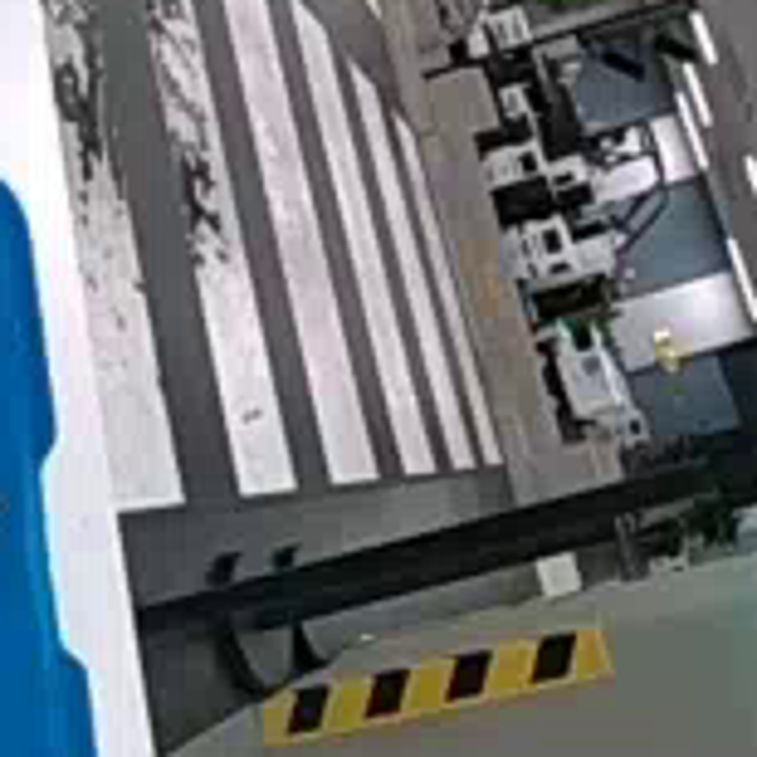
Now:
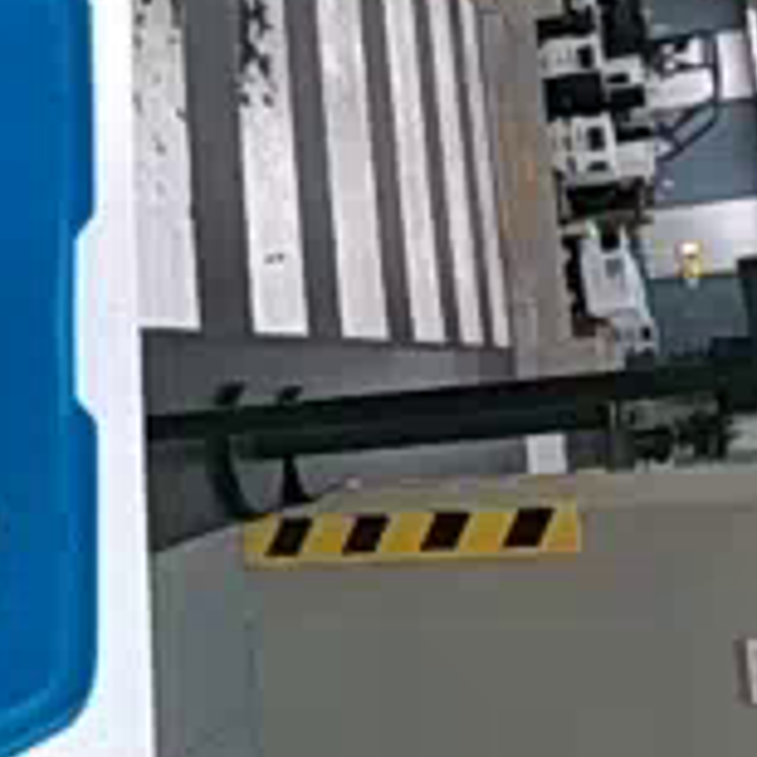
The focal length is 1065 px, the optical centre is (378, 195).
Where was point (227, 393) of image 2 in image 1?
[221, 566]
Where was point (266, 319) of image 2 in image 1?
[251, 480]
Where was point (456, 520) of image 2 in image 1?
[478, 661]
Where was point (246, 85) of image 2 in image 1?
[198, 245]
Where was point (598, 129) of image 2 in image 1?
[552, 231]
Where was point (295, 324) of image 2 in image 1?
[282, 480]
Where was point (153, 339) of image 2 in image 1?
[136, 523]
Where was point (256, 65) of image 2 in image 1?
[206, 224]
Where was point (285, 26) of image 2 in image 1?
[230, 180]
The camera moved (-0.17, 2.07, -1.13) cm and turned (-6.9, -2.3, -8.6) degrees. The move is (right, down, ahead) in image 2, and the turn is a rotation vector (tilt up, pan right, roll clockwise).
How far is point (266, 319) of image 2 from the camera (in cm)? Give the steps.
Match in image 1: (251, 480)
Lens distortion: small
With the camera's turn undone = (251, 480) rotated by (6.9, 2.3, 8.6) degrees = (266, 327)
Disparity in y = 327 − 319 = 8 px, too small to triangulate
Depth by eye ≈ 287.3 cm
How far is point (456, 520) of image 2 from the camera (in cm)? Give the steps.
Match in image 1: (478, 661)
Lens distortion: small
With the camera's turn undone = (478, 661) rotated by (6.9, 2.3, 8.6) degrees = (457, 529)
Disparity in y = 529 − 520 = 9 px, too small to triangulate
Depth by eye ≈ 241.7 cm
